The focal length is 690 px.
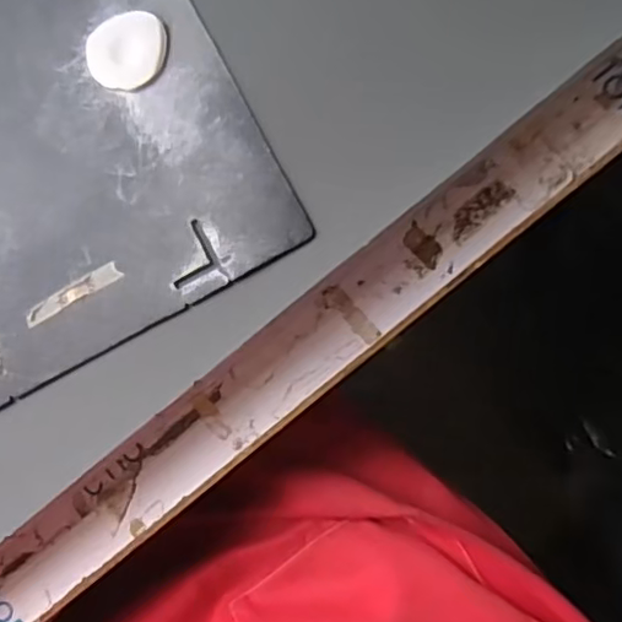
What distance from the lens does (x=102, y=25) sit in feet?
1.154

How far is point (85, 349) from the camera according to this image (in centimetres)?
34.3

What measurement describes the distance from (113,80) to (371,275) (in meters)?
0.167

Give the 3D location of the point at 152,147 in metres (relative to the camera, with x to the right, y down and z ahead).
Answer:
(-0.083, -0.082, 0.349)

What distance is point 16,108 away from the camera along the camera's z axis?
0.350 metres

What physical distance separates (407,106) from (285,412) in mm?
225

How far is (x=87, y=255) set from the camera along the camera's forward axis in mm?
347

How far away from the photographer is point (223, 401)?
14.85 inches

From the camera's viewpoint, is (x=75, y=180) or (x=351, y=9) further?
(x=351, y=9)

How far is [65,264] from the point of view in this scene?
347 millimetres

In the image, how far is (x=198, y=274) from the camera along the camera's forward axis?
13.64 inches

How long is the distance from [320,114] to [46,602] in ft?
1.129

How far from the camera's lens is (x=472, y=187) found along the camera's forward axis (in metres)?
0.383

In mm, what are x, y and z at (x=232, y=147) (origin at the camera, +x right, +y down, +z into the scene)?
(-42, -81, 349)

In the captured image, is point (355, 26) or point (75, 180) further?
point (355, 26)

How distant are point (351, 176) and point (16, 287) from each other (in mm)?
237

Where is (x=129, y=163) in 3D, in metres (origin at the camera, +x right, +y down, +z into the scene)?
(-0.095, -0.075, 0.348)

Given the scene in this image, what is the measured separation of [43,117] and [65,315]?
0.104 m

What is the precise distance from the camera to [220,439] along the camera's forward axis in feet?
1.229
